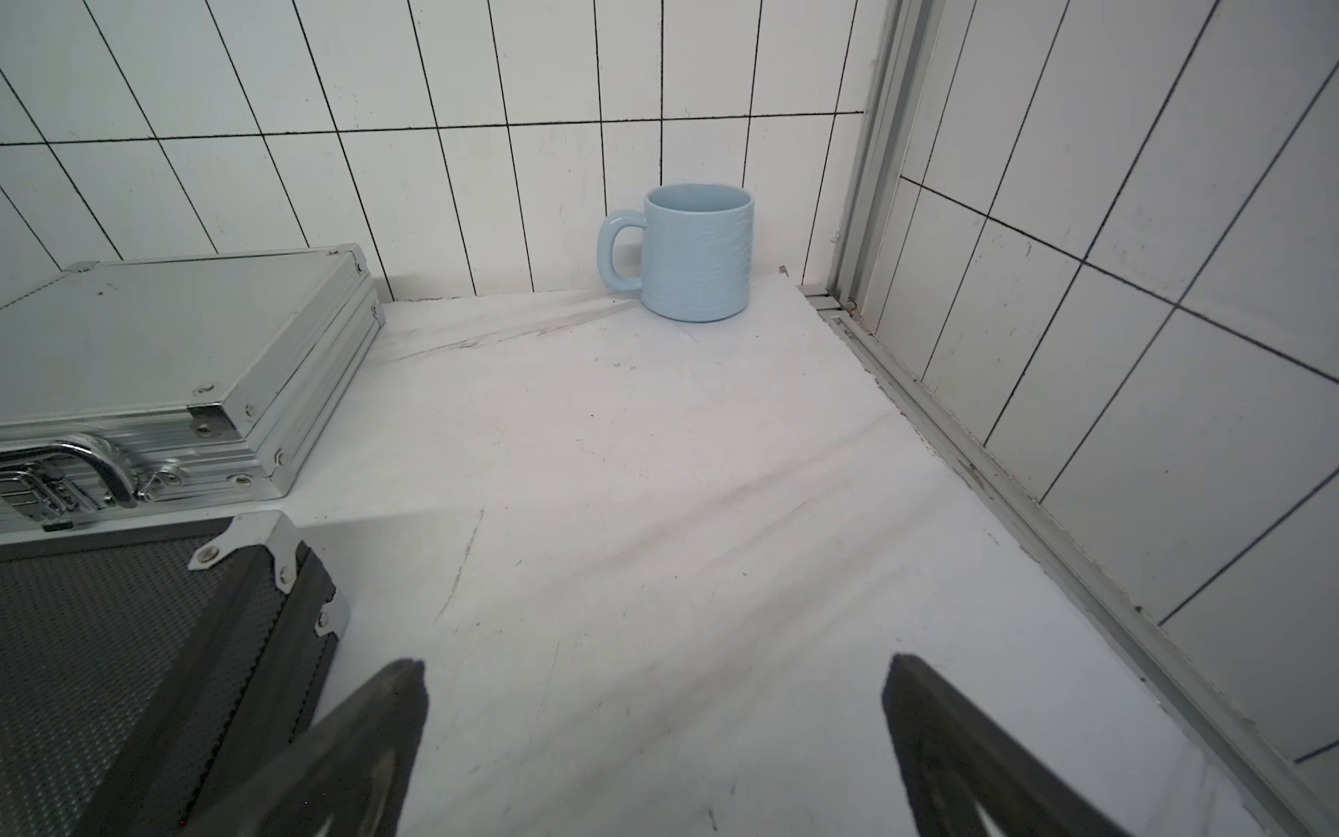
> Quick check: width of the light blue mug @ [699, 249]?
About 0.130 metres
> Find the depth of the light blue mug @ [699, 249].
About 0.374 metres
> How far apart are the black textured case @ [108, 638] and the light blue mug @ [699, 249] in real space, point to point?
About 0.359 metres
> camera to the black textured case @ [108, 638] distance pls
About 0.136 metres
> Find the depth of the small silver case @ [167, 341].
About 0.267 metres
